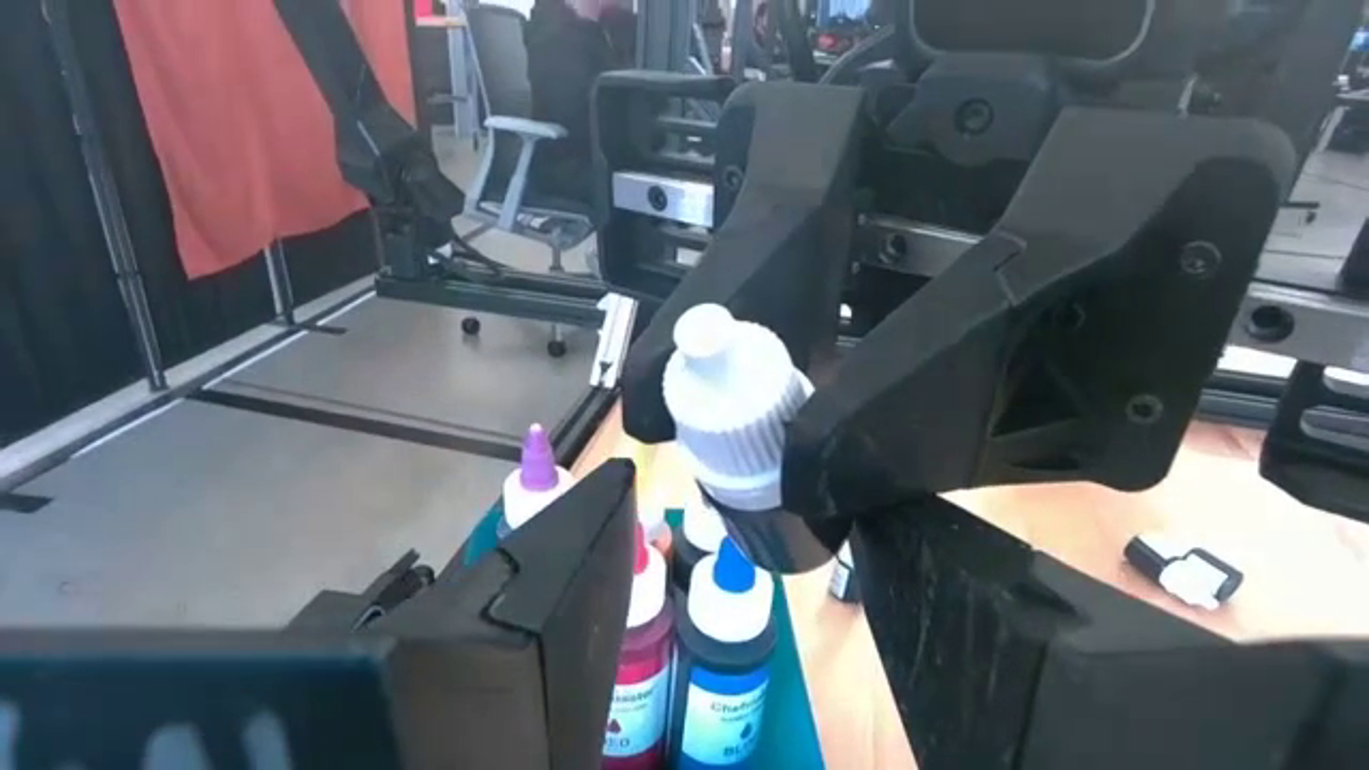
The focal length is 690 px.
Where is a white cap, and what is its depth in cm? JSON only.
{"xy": [739, 388], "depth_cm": 8.7}
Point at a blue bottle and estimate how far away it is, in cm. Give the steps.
Location: (724, 623)
Endpoints: (676, 652), (768, 657)
Span in the image = √((768 - 676)² + (657 - 652)²) = 92 px
Real span ≈ 3.0 cm
Depth = focal length × real span / span in the image = 690 × 3.0 / 92 = 22.5 cm
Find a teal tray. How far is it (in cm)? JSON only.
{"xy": [786, 709], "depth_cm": 23.9}
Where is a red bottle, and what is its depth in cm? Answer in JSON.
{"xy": [634, 730], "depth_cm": 24.2}
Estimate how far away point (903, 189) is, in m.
0.149
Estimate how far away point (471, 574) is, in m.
0.070
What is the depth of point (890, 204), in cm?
15.1
